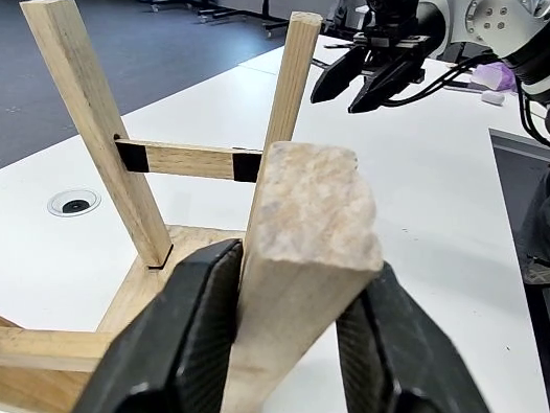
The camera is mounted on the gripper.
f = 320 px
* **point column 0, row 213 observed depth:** 15.6 inches
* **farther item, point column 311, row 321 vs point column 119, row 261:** Point column 119, row 261
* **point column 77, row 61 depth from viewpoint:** 8.0 inches
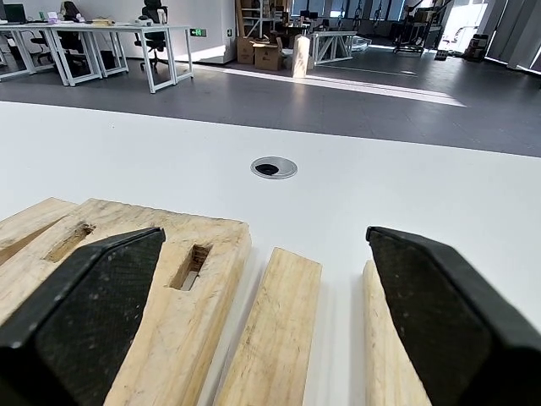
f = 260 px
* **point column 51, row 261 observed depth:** 6.5 inches
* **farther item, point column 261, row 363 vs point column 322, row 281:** Point column 322, row 281
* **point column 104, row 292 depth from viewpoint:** 2.6 inches
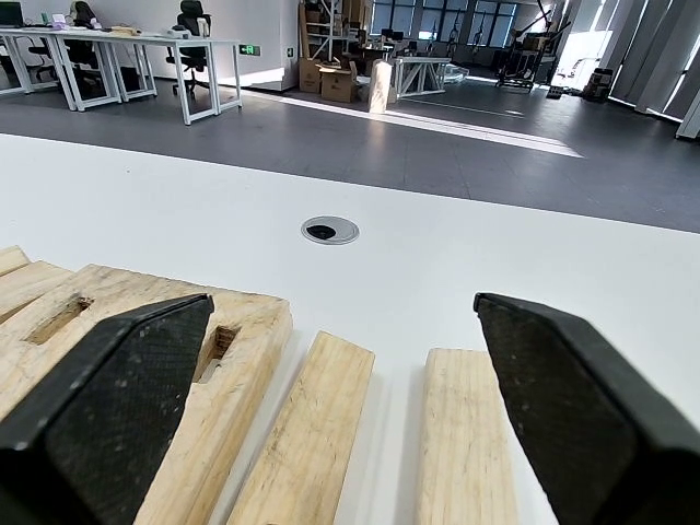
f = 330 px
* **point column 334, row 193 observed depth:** 15.9 inches
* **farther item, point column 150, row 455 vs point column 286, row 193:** Point column 286, row 193
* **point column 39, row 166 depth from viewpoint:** 15.8 inches
